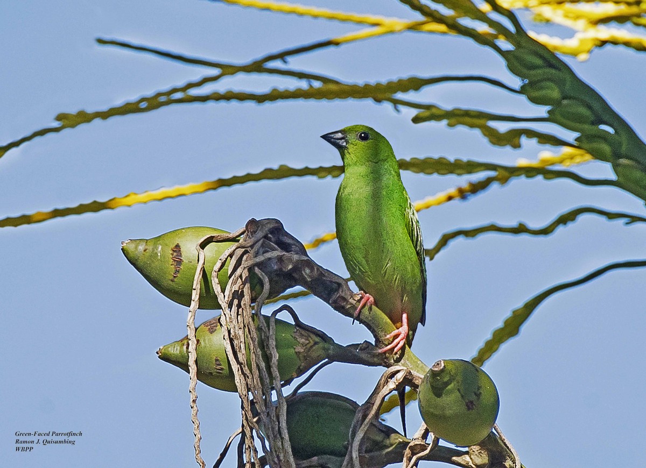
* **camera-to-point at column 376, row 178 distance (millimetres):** 541
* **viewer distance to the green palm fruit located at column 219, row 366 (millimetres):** 412
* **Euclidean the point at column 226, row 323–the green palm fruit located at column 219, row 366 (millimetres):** 15
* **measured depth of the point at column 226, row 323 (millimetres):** 409
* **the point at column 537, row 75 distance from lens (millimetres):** 435
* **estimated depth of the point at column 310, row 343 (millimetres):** 420
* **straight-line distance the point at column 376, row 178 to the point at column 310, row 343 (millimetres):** 138
